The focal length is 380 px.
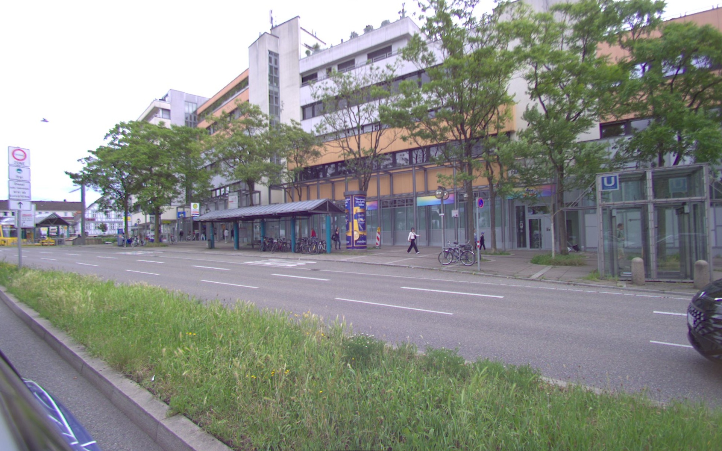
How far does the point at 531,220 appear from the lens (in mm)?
29399

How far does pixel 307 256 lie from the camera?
24761 mm

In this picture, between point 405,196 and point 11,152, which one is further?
point 405,196

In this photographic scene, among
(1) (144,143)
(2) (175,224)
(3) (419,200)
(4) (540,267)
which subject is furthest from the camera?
(2) (175,224)

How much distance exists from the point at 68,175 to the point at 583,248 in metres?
48.5

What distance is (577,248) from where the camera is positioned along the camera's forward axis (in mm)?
24538

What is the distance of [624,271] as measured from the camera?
1414 cm

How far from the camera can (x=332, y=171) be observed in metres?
44.7

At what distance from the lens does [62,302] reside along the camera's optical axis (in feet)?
20.6

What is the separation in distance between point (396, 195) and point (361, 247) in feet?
32.1

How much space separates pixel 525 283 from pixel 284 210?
17.8m

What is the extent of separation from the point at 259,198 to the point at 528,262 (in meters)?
31.8

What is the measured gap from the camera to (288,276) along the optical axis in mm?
14486

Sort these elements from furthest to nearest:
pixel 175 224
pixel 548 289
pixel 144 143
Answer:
pixel 175 224 → pixel 144 143 → pixel 548 289

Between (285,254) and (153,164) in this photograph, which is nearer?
(285,254)

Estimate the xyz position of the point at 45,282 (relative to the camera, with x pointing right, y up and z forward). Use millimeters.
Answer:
(-6730, -1239, 8142)

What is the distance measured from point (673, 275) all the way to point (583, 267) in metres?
3.24

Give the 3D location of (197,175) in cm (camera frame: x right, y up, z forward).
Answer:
(-1488, 444, 3536)

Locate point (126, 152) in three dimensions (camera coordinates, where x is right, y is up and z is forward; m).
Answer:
(-21.55, 6.60, 35.30)

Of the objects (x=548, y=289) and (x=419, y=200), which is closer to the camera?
(x=548, y=289)

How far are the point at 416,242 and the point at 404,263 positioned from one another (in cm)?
1061

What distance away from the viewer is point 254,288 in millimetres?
10926

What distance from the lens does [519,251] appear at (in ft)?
87.1
